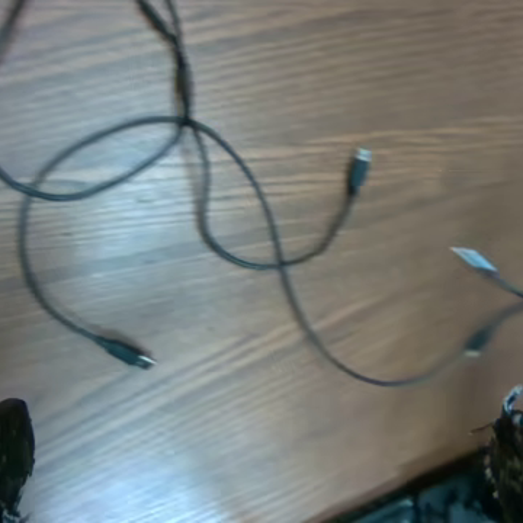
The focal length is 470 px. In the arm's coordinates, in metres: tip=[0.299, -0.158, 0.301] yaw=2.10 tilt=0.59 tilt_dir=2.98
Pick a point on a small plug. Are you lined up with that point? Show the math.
Small plug: at (130, 355)
Spot straight below the gripper: (116, 296)
Error right in the image ~ 0.010 m
Error up in the image ~ -0.048 m
Image right, in the arm's axes = (cos(yaw), sin(yaw)) = (cos(2.10), sin(2.10)) = (-0.505, 0.863)
Image up, in the arm's axes = (-sin(yaw), cos(yaw)) = (-0.863, -0.505)
Move = error right * image right + error up * image up = 0.010 * (-0.505, 0.863) + (-0.048) * (-0.863, -0.505) = (0.036, 0.033) m
Goal = tip + move = (0.299, -0.158) + (0.036, 0.033) = (0.335, -0.125) m
Distance to move = sqrt(0.036**2 + 0.033**2) = 0.049 m
Lined up (within 0.02 m)? 0.049 >= 0.02, so no
